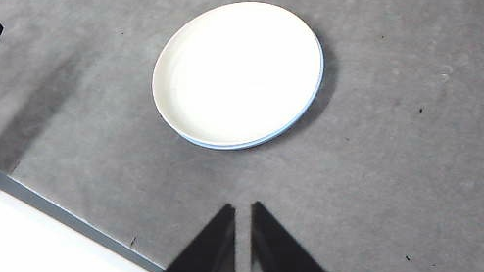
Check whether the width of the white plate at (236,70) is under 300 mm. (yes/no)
yes
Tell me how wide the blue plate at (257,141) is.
about 198 mm
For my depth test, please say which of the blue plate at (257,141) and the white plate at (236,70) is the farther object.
the white plate
